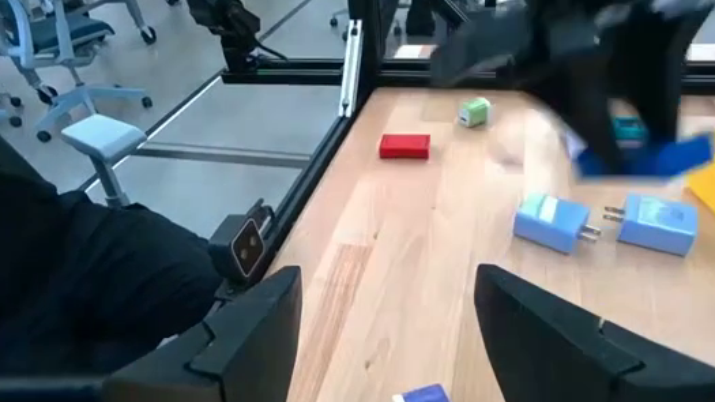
Question: Can you tell if the point at 661,271 is closer to the camera than the point at 151,71?
Answer: yes

Question: Need the farther of the point at 628,190 and the point at 324,326 from the camera. Tell me briefly.
Answer: Probably the point at 628,190.

Question: What's the depth of the point at 395,162 in this frame (cm)? Answer in a sentence.
Answer: It's 56 centimetres away.

Question: Depth estimate for the point at 19,82, please. (Unit: cm) Tell me briefly.
Answer: 315 centimetres, roughly.

Question: Using depth, how far is the point at 19,82 from the point at 395,162 (cm)? Tell me briefly.
Answer: Roughly 368 centimetres in a straight line.

Question: the depth at the point at 218,214 (cm)? Tell me briefly.
Answer: Roughly 187 centimetres from the viewpoint.

Question: What is the Euclidean distance between the point at 661,271 and the point at 151,71 (cm)? Tell me briefly.
Answer: Around 367 centimetres, point to point.

